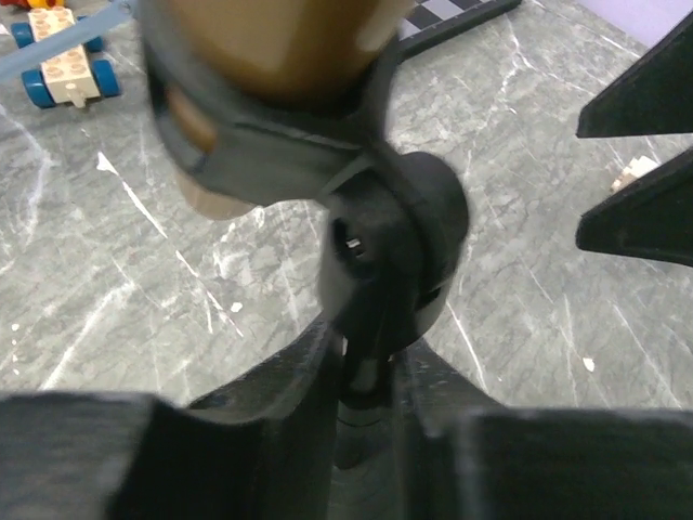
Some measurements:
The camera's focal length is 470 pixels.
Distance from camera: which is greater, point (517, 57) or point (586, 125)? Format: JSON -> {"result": "point (517, 57)"}
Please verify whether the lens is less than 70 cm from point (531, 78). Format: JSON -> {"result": true}
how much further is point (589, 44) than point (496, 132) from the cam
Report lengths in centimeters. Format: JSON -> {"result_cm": 10.5}
